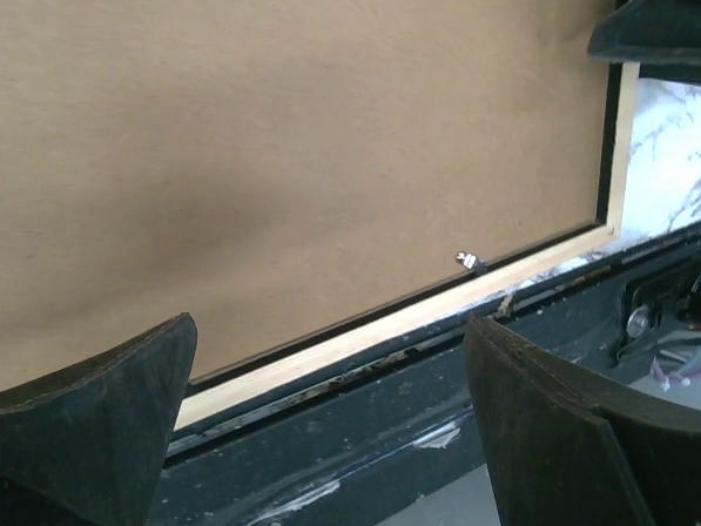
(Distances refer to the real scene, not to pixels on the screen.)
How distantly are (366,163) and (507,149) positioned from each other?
0.092 meters

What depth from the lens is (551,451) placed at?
86mm

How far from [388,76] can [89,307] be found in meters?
0.171

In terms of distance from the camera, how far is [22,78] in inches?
6.35

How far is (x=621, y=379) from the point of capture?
16.57 inches

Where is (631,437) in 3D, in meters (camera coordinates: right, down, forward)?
(0.038, 0.024, 0.062)

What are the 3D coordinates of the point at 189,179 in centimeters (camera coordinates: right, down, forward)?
(-6.9, -3.6, 19.7)

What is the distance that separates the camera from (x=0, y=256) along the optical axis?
0.575 ft

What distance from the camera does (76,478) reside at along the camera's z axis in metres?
0.082

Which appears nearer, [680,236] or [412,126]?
[412,126]

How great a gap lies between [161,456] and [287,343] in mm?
124

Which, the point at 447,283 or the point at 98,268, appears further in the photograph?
the point at 447,283

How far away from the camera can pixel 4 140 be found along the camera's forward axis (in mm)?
164

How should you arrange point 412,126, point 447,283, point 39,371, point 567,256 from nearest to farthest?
1. point 39,371
2. point 412,126
3. point 447,283
4. point 567,256

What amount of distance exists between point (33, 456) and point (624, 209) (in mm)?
379

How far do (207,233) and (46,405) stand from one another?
13.7 cm

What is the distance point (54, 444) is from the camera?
0.076 metres

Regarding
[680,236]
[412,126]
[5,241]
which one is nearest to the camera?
[5,241]

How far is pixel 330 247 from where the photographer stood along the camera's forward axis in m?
0.238

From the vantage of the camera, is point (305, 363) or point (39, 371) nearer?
point (39, 371)

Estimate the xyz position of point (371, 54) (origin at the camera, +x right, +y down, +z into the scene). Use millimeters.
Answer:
(10, -97, 214)

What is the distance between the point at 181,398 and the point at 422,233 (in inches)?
6.52

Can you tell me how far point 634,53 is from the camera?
210mm
